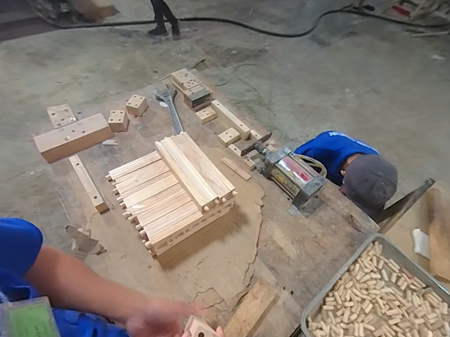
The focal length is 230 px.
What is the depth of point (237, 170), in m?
0.831
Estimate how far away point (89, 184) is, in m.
0.712
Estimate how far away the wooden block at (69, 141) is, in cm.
82.8
